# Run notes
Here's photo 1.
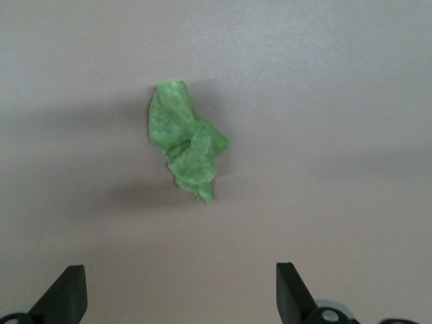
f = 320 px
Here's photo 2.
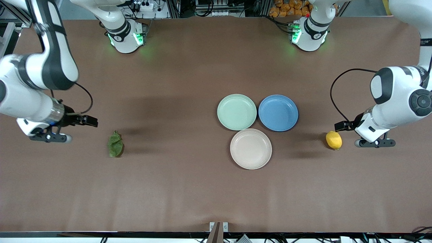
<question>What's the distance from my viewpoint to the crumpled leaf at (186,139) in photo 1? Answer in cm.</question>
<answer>35.0 cm</answer>
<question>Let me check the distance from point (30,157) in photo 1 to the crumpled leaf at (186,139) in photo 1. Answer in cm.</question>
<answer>18.1 cm</answer>
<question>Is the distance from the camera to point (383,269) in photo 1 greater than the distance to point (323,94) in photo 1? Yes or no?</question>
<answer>yes</answer>
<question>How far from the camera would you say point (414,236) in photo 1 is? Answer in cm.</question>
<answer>40.1 cm</answer>
